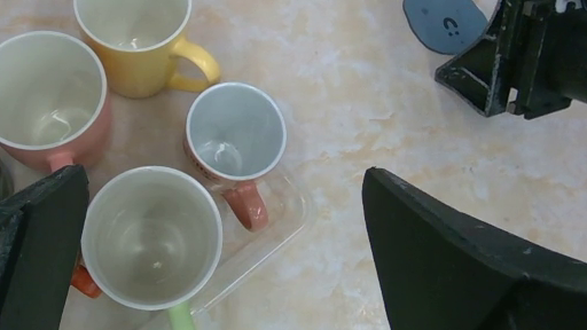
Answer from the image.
Question: From the camera's angle, does the pink handle @ column 244, row 202 head right if it's pushed away from the yellow cup @ column 133, row 1?
Answer: yes

Question: Looking at a transparency of this image from its reverse side, is the green handle @ column 181, row 320 to the right or left?
Answer: right

Question: Which side edge of the image is the pink handle @ column 244, row 202 not nearer to than the green-handled cup @ column 154, row 228, right or left?
Answer: left

Question: To approach the yellow cup @ column 133, row 1, should a gripper at the image's centre head left or right in the picture?
Answer: left

Question: Is the green-handled cup @ column 154, row 228 in the direction the gripper goes when it moves right in the camera image?
Answer: no

